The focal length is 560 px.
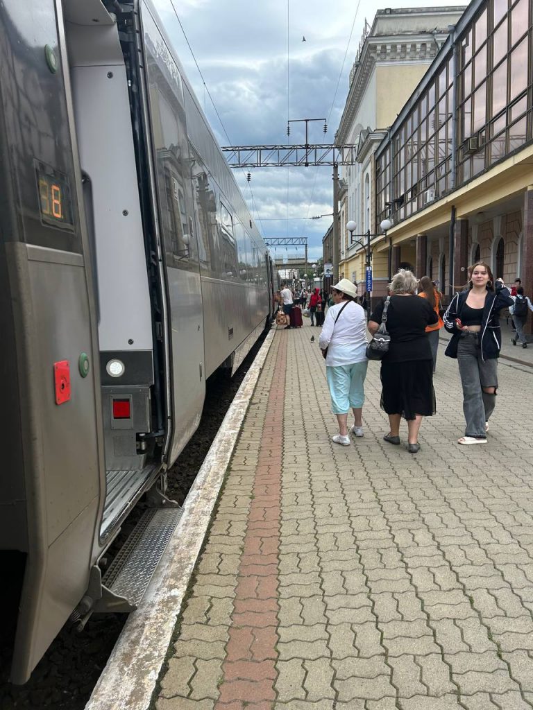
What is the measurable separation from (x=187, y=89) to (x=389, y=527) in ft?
13.2

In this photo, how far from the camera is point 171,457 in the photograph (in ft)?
12.0

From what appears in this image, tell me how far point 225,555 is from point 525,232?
14603 millimetres

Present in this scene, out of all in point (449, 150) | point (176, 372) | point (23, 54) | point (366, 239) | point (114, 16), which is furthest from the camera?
point (366, 239)

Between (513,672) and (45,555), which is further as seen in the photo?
(513,672)

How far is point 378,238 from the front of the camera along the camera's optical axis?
3712 cm

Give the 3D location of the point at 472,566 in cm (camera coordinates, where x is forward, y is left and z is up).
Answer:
(328, -120, -123)

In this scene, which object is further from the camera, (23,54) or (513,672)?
(513,672)

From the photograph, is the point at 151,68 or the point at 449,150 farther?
the point at 449,150

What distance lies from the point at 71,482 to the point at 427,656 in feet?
5.68

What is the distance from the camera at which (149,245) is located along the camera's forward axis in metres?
3.32

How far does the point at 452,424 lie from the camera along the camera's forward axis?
22.3 ft

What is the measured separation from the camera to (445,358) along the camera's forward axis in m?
13.0

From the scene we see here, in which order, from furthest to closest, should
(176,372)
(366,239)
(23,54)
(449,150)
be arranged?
(366,239), (449,150), (176,372), (23,54)

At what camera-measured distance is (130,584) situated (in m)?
2.99

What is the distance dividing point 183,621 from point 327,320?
12.3 feet

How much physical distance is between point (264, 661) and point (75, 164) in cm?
222

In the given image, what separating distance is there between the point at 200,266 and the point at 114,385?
1.98 m

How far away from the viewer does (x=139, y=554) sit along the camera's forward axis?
3352 millimetres

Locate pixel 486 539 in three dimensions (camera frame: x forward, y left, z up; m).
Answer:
(3.64, -1.42, -1.19)

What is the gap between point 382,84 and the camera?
125 ft

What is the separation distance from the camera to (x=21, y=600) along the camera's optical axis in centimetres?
186

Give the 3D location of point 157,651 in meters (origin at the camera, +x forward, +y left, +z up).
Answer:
(2.53, 0.49, -1.33)
